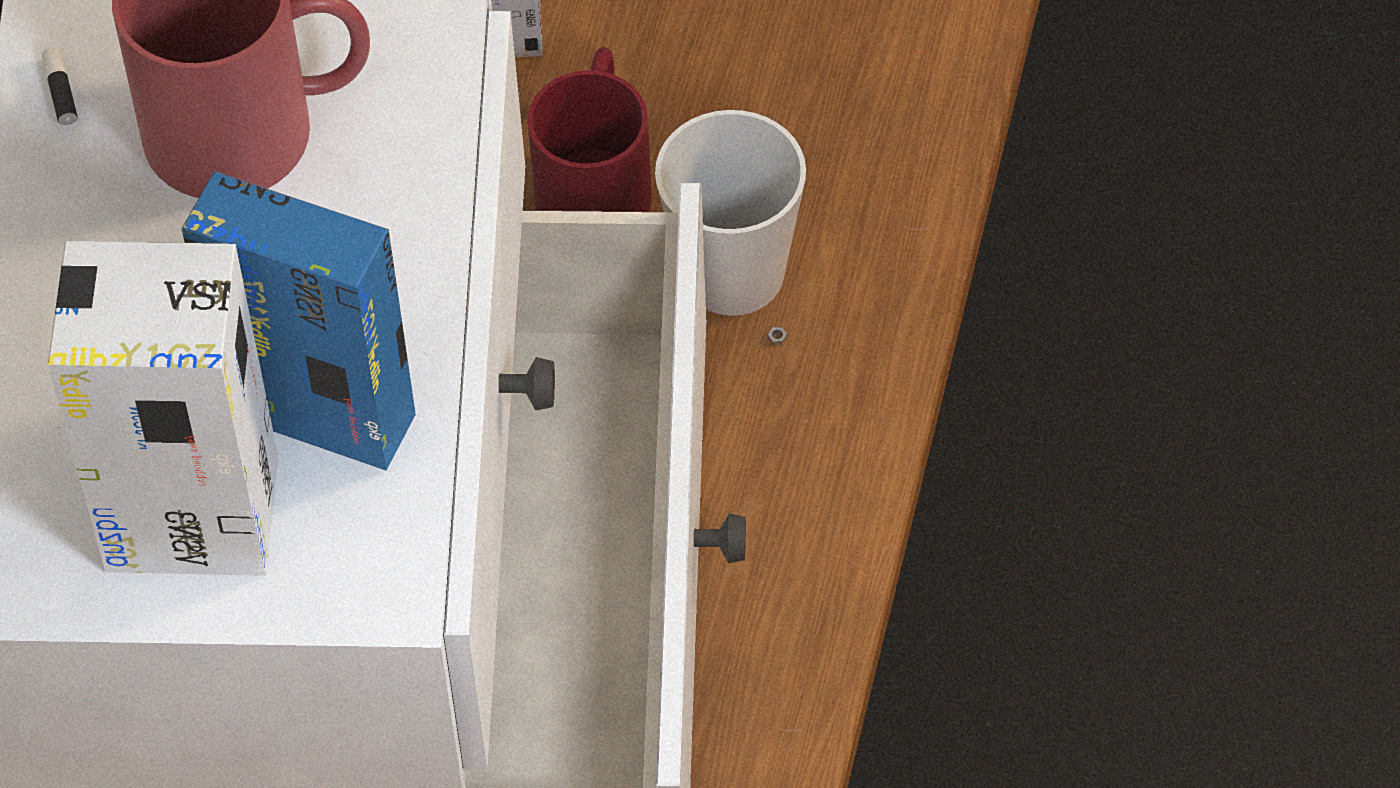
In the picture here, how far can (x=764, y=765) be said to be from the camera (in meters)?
2.347

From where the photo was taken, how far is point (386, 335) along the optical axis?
2.007 m

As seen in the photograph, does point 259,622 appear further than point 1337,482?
No

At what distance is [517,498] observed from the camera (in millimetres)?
2427

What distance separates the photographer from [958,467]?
3409 millimetres

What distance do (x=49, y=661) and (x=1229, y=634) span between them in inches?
57.75

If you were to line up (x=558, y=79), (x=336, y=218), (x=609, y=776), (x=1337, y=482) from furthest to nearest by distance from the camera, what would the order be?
(x=1337, y=482) > (x=558, y=79) > (x=609, y=776) > (x=336, y=218)

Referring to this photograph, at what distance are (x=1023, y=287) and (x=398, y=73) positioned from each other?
4.468 feet

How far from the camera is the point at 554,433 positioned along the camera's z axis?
244.9 cm

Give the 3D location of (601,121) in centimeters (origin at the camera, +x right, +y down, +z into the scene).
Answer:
(-5.9, -16.2, 253.9)

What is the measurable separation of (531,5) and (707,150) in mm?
167

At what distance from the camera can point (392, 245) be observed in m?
2.149

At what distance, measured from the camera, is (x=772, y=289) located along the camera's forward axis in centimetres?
249.6

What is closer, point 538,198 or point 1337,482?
point 538,198

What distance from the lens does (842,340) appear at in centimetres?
249.4

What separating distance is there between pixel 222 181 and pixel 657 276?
0.500 meters

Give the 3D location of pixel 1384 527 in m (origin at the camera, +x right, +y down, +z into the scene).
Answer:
(0.540, 0.105, 3.372)
